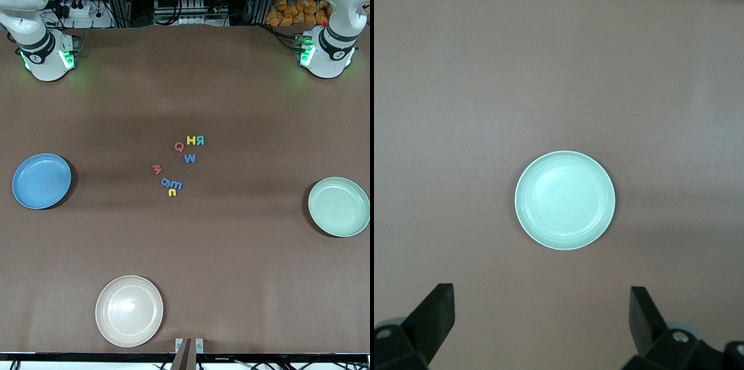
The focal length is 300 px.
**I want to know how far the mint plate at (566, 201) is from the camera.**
61.2 cm

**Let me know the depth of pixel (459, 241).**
63.1 cm

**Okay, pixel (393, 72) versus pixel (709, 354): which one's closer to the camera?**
pixel (709, 354)

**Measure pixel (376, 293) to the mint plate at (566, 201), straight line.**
46.3 cm

